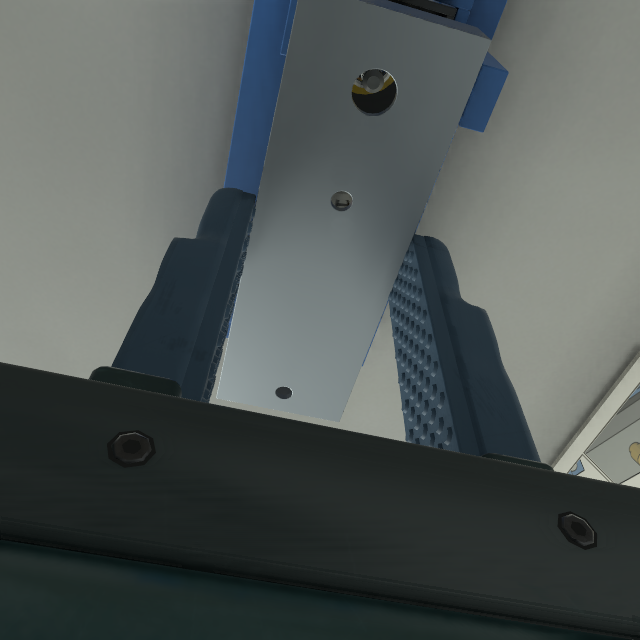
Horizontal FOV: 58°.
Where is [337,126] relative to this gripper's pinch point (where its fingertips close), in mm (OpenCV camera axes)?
(2, -24, -24)

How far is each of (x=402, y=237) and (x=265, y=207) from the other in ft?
0.115

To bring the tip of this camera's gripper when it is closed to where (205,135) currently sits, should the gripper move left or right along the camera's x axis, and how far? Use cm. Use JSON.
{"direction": "left", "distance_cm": 4.4}

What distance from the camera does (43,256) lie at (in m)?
0.244

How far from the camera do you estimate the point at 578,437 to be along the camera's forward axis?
0.293m

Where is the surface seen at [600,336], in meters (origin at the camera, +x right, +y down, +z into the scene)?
(0.129, 0.008, 0.262)

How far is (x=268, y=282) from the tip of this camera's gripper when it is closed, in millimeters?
18

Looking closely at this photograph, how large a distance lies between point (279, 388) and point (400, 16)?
0.114 meters

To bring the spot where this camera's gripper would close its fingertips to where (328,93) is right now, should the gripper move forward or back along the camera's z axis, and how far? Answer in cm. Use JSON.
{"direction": "back", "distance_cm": 2.8}

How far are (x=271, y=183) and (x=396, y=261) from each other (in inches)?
1.49

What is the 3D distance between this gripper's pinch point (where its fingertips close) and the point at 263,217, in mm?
19

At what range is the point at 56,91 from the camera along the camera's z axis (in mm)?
204

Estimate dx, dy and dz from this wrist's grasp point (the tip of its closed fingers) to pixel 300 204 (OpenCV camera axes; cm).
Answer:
(-0.6, -0.8, -1.3)

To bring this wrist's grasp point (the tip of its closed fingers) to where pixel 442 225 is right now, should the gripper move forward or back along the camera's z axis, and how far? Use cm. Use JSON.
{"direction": "forward", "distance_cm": 8.0}

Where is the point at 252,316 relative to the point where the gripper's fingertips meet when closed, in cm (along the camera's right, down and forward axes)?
(-2.0, 1.9, 0.8)

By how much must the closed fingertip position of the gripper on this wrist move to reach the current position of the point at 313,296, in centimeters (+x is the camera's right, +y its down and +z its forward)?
(-0.3, 1.3, 0.3)

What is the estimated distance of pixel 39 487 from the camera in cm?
5.3

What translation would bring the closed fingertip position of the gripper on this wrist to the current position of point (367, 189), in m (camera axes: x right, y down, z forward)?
(0.010, -0.012, -0.015)

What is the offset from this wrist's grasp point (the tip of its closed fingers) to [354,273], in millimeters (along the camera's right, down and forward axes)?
(8, 7, -1)

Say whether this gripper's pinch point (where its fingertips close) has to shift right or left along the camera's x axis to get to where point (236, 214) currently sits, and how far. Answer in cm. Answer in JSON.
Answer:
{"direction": "left", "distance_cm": 2.1}
